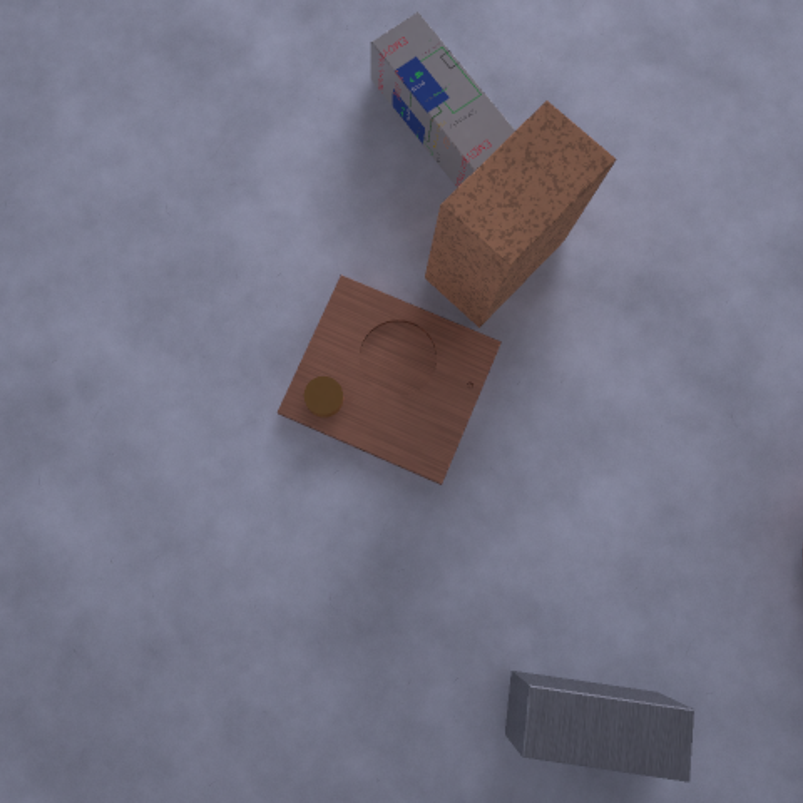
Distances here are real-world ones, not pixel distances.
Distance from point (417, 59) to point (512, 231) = 6.6 in
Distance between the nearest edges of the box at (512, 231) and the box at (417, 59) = 0.5 in
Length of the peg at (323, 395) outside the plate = 0.5 in
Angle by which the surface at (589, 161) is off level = 0 degrees
